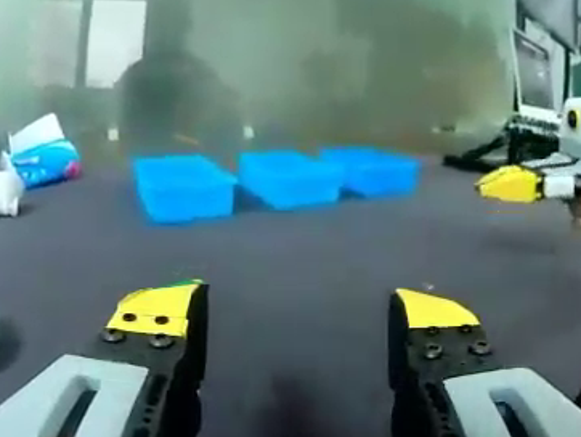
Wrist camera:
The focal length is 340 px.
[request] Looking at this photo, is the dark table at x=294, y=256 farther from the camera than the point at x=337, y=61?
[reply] No.
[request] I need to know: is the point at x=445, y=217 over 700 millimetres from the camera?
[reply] No.
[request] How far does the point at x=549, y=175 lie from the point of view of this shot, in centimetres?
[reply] 26.7 centimetres from the camera.
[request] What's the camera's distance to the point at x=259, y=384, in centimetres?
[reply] It's about 20.3 centimetres away.
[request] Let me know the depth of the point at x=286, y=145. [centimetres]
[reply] Depth: 76.6 centimetres.
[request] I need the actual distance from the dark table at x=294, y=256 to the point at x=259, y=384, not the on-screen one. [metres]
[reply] Approximately 0.212 metres.
